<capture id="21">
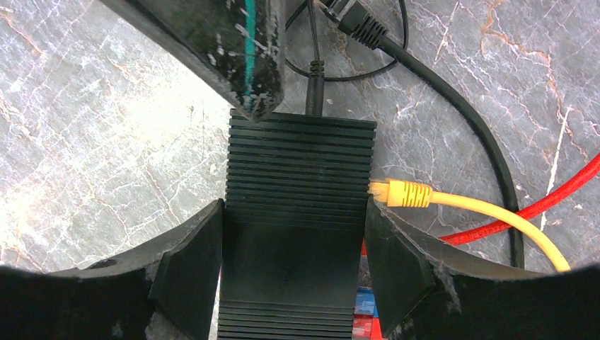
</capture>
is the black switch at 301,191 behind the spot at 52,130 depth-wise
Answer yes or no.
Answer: no
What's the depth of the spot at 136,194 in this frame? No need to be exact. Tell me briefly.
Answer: Approximately 17 cm.
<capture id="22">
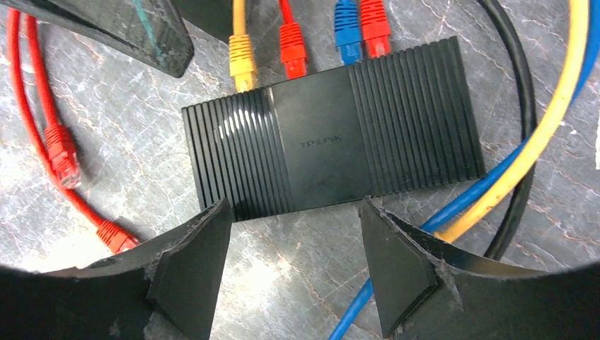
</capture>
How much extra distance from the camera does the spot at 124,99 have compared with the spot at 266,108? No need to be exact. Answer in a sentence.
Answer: I'd say 5 cm.
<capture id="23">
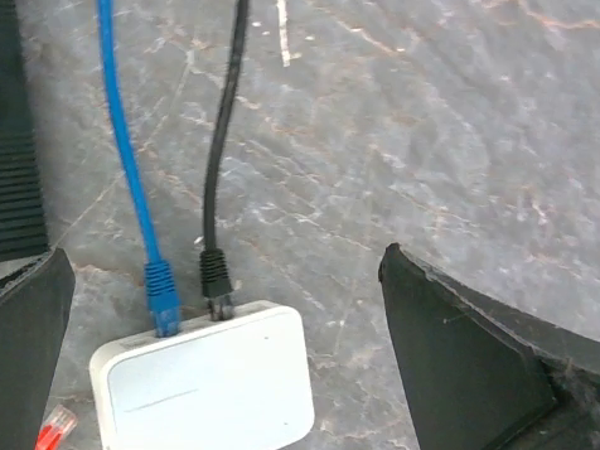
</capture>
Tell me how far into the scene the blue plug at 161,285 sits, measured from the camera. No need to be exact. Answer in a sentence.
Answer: The blue plug at 161,285 sits about 25 cm away.
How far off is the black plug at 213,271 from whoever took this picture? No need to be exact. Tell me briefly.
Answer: 27 cm or so.
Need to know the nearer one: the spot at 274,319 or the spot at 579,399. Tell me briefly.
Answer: The spot at 579,399.
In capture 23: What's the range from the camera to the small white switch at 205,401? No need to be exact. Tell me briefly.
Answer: Depth: 25 cm.
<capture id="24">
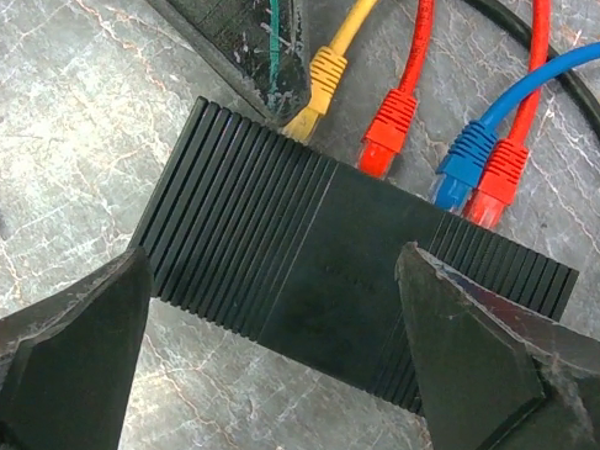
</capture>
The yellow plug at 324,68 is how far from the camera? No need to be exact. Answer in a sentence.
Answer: It's roughly 18 cm from the lens.
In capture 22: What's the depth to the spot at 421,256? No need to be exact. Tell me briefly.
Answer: 8 cm or so.
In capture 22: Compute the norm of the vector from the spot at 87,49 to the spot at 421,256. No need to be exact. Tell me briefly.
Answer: Looks like 24 cm.
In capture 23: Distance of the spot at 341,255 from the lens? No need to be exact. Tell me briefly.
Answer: Maybe 32 cm.
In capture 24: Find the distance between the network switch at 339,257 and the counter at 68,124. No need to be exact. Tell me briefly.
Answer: ~11 cm
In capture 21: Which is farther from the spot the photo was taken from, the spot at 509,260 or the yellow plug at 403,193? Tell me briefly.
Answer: Probably the spot at 509,260.
